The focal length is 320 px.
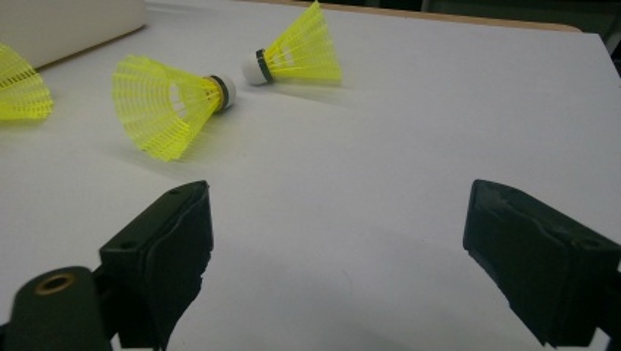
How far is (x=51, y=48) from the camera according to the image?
318 mm

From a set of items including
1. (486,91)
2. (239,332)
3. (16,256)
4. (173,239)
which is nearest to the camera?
(173,239)

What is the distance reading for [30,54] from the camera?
0.304m

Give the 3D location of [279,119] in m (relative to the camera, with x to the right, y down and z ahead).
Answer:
(-0.023, -0.043, 0.238)

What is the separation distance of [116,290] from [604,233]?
0.675ft

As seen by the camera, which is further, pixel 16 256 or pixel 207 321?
pixel 16 256

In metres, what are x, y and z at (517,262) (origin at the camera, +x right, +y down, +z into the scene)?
(0.052, 0.021, 0.078)

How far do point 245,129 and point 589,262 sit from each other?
202 millimetres

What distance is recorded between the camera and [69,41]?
0.330m

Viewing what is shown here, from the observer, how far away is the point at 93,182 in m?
0.193

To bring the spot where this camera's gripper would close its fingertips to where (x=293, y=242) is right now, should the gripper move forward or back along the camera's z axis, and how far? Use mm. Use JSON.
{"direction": "forward", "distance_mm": 44}

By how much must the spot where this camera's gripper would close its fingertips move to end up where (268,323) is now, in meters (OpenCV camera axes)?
(-0.025, 0.051, 0.015)

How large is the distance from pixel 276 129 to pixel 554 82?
0.795 feet

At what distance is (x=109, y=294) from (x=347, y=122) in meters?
0.194

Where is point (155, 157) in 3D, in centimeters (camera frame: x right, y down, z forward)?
(-10.1, -1.3, 20.8)

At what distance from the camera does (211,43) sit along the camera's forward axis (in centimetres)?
36.0

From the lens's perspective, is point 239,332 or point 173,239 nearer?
point 173,239

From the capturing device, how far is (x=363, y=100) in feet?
0.836

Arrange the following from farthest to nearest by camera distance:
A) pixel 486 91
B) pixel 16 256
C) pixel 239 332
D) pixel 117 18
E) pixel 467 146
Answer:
pixel 117 18, pixel 486 91, pixel 467 146, pixel 16 256, pixel 239 332

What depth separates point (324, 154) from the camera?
0.674ft

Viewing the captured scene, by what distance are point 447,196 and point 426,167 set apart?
2.5 centimetres

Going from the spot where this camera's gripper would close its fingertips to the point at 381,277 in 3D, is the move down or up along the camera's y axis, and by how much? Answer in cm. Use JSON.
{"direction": "down", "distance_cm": 3.7}

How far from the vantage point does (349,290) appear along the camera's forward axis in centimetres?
13.7

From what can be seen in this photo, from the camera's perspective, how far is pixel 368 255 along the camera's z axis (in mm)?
150

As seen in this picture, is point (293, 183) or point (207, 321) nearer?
point (207, 321)

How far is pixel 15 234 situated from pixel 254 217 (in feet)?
0.409

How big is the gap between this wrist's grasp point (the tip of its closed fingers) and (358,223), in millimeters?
57
